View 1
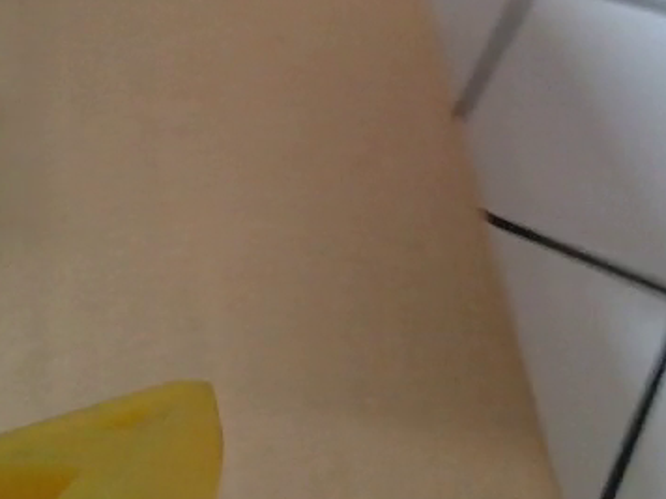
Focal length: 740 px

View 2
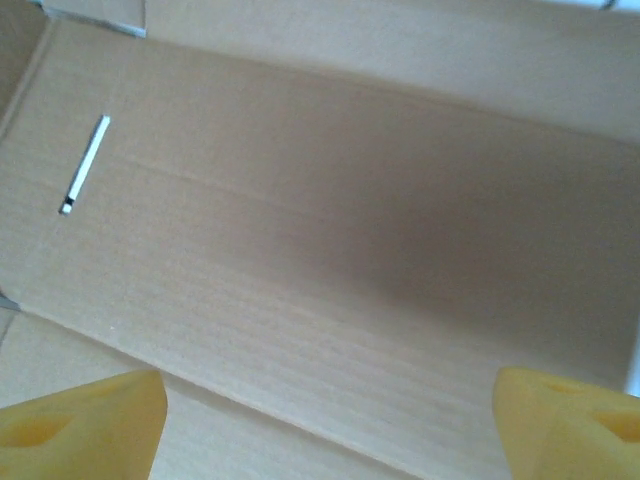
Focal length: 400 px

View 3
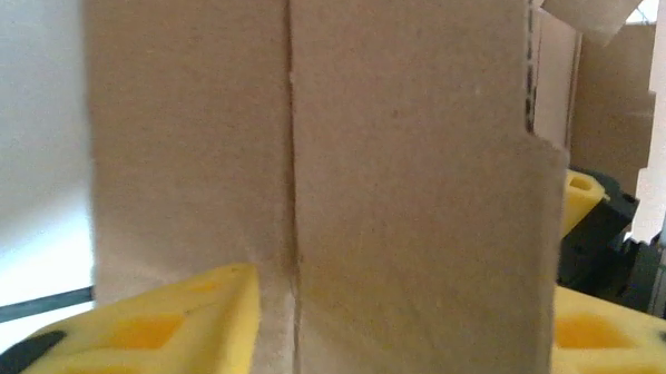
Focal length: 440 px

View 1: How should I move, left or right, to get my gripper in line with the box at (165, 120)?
left
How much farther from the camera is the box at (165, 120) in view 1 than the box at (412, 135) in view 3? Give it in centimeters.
13.9 cm
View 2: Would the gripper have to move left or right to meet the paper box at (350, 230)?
right
